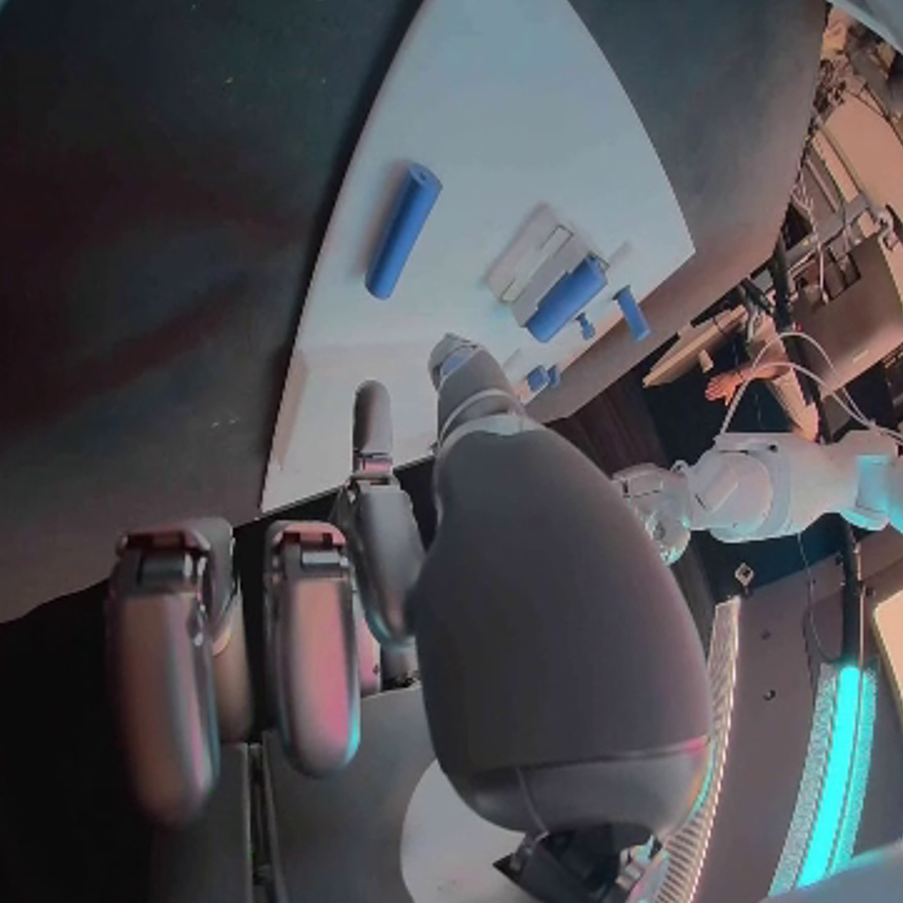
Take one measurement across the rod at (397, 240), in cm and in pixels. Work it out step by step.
Real size ≈ 4.9 cm
Edges: (374, 297), (426, 169)
Size in the image = √((426 - 374)² + (297 - 169)²) = 138 px
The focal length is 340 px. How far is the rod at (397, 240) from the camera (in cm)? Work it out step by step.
Distance = focal length × real size / size in the image = 340 × 4.9 / 138 = 12.1 cm
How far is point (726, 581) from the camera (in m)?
2.409
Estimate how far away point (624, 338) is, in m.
0.456
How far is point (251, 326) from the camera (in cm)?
13.9
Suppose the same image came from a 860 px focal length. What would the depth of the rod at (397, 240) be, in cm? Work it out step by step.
Distance = focal length × real size / size in the image = 860 × 4.9 / 138 = 30.5 cm
